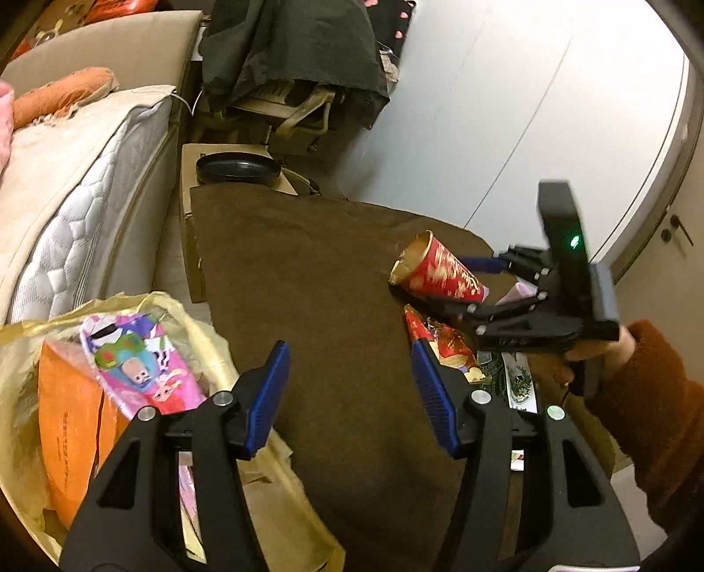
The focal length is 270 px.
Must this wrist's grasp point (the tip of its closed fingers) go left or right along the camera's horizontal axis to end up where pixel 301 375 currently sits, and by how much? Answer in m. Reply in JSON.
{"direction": "left", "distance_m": 0.030}

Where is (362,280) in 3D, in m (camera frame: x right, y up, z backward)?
(0.013, 0.001, -0.254)

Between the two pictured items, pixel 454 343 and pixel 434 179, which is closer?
pixel 454 343

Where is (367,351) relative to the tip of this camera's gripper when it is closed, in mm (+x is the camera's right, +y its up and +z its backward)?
(14, -18, -68)

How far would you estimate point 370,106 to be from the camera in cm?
84.9

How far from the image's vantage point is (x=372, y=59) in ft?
2.19

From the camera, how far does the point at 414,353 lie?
113 mm

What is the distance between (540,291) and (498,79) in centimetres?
86.8

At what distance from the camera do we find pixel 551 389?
0.889 ft

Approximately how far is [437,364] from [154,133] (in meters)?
0.86

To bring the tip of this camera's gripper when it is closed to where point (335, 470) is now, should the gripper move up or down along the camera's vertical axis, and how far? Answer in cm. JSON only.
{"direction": "down", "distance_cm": 7.3}

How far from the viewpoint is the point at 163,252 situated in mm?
780

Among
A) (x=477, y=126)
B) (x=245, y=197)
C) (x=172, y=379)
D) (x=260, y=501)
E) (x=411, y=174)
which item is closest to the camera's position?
(x=260, y=501)

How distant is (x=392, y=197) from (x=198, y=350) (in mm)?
1135

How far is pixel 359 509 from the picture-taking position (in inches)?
4.41

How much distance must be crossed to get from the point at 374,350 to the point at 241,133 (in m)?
1.32

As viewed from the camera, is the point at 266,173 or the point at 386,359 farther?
the point at 266,173

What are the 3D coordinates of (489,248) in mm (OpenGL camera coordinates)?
(306, 72, -532)

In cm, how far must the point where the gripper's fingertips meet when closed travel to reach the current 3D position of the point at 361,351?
6.9

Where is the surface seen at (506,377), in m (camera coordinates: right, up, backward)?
(0.138, -0.084, -0.196)

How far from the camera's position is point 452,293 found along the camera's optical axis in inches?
8.93

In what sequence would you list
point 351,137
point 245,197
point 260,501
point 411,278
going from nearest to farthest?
point 260,501, point 411,278, point 245,197, point 351,137

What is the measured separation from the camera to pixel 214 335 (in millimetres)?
154

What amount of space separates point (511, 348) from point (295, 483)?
160 mm

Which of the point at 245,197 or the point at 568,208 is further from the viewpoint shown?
the point at 245,197

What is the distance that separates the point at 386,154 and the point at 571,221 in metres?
1.19

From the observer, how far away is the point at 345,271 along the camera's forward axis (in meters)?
0.25
